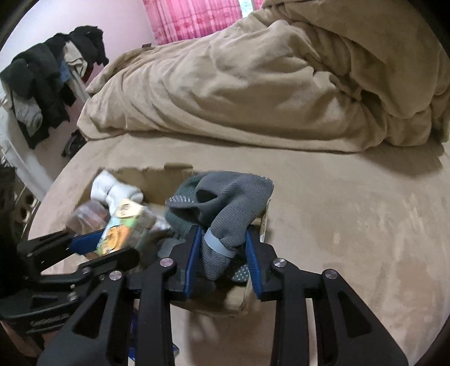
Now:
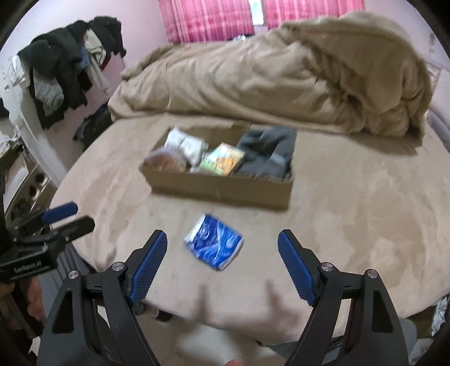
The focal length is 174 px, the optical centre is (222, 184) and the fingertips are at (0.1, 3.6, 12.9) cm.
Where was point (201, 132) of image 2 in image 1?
[131, 177]
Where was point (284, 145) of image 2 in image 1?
[231, 210]
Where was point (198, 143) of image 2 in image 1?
[126, 195]
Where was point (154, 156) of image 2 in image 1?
[73, 217]
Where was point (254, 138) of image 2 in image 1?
[188, 196]
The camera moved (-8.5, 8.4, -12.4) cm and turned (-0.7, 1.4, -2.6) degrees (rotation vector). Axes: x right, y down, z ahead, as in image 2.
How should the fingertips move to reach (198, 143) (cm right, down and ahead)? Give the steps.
Match in image 1: (126, 195)
Lens distortion: too large to triangulate
Estimated depth ≈ 31.6 cm
Right of the camera ≈ -4.4 cm
Down from the camera ≈ -7.7 cm
Offset = (right, down, depth) - fingertips = (-4.4, -7.7, 31.6) - (0.1, 3.6, 12.9) = (-4.5, -11.3, 18.7) cm
Is that point where the fingertips would close? no
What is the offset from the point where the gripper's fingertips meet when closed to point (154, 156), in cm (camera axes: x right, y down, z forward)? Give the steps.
Match in image 1: (73, 217)
Lens distortion: too large to triangulate
Estimated depth ≈ 28.5 cm
Right of the camera ≈ -11.9 cm
Down from the camera ≈ -4.9 cm
Offset = (right, down, depth) - fingertips = (-11.9, -4.9, 28.5) - (0.1, 3.6, 12.9) = (-12.0, -8.5, 15.6) cm
Is that point where the fingertips would close? no
